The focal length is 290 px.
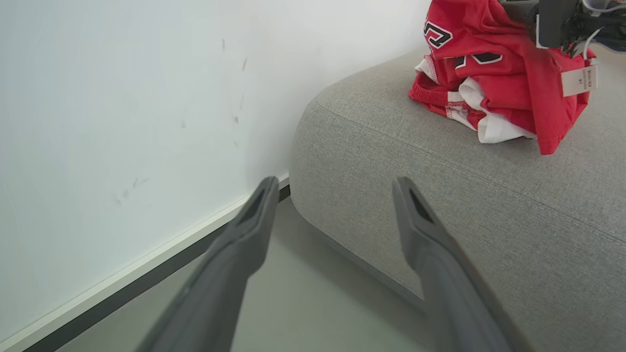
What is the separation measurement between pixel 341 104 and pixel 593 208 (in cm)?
32.3

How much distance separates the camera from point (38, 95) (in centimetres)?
30.6

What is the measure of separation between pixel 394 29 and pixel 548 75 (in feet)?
1.893

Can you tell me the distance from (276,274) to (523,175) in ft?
1.434

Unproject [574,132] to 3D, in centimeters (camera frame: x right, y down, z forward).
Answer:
(33.7, -5.7, 33.7)

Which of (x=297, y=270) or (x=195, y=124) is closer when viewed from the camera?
(x=195, y=124)

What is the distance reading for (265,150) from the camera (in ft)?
1.958

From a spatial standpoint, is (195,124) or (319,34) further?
(319,34)

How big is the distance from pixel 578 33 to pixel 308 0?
0.428 meters

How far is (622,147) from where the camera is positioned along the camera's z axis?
0.319 meters

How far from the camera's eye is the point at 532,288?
29.3cm

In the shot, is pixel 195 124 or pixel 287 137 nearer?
pixel 195 124

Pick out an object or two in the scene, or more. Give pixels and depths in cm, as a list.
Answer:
- clothing [487, 69]: 30.3 cm
- wall [103, 69]: 34.0 cm

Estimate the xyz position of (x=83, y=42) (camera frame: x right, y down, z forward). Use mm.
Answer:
(-249, -145, 315)

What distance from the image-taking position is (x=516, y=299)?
0.308 meters

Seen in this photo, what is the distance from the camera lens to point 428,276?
0.086 meters

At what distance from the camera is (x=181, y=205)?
0.499m

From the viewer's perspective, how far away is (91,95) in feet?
1.124
